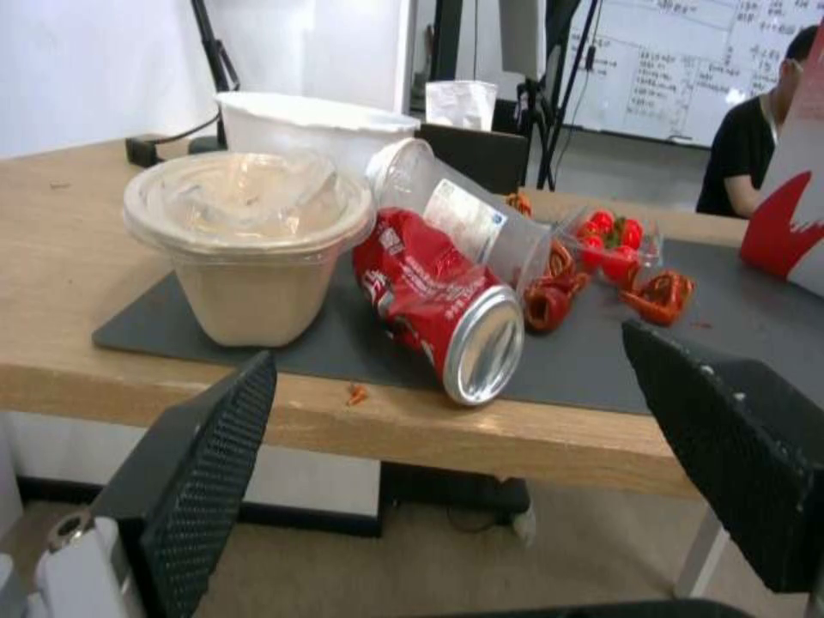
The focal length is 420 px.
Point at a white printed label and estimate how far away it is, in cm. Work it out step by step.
Pixel: (473, 224)
Endpoints: (429, 201), (494, 241)
Apparent size = sqrt((494 - 429)^2 + (241 - 201)^2) = 76 px
Physical size ≈ 5.7 cm
Distance from the camera = focal length * physical size / apparent size = 420 * 5.7 / 76 = 31.5 cm
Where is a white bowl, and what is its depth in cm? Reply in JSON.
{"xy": [262, 121], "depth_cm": 38.3}
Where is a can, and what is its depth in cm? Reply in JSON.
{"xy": [442, 303], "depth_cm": 22.1}
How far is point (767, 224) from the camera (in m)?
0.52
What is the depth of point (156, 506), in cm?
6.8
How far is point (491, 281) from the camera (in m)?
0.22
